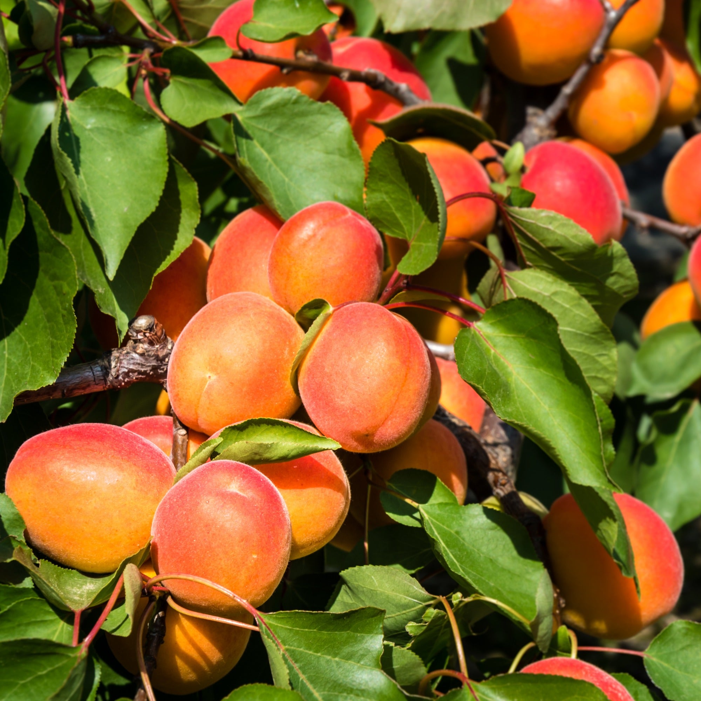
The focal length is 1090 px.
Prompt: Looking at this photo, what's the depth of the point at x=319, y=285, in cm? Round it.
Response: 37 cm

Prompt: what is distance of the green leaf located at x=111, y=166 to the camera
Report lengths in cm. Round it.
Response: 38 cm

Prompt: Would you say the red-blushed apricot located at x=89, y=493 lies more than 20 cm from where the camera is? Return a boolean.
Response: true

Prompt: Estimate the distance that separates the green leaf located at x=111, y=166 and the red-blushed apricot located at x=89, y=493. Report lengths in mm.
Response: 119 mm

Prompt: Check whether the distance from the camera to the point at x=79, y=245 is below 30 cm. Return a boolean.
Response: false

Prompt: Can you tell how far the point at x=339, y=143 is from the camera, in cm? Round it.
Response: 42 cm

